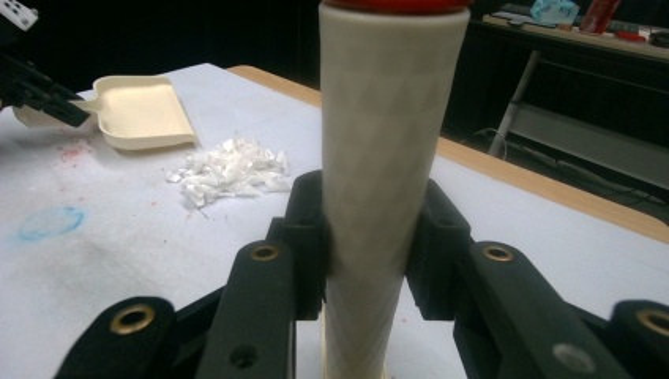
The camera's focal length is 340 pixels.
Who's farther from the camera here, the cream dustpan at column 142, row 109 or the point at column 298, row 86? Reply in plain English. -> In terms of distance to the camera, between the cream dustpan at column 142, row 109 and the point at column 298, row 86 the larger belongs to the point at column 298, row 86.
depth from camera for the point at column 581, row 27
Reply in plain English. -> The distance between the lens and the point at column 581, row 27 is 1.025 metres.
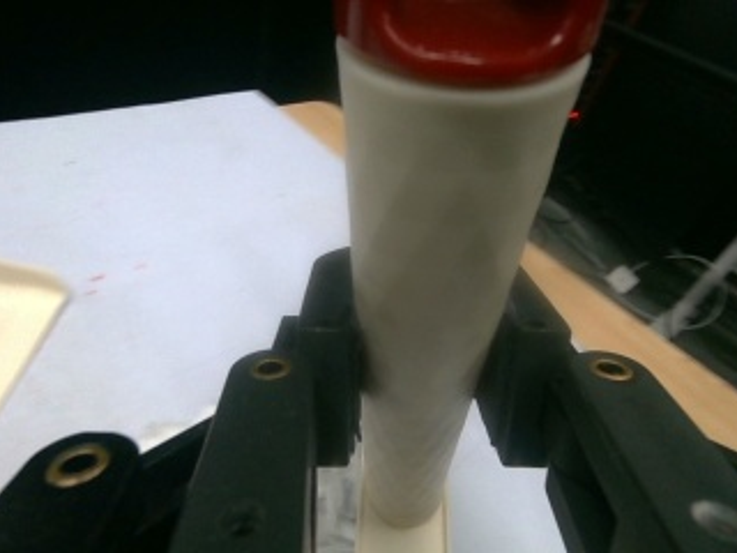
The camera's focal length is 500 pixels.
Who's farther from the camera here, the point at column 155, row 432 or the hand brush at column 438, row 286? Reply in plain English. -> In terms of distance to the camera, between the point at column 155, row 432 and the hand brush at column 438, row 286 the larger belongs to the point at column 155, row 432.
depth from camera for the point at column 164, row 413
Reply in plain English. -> The distance between the lens and the point at column 164, row 413 is 0.234 metres.
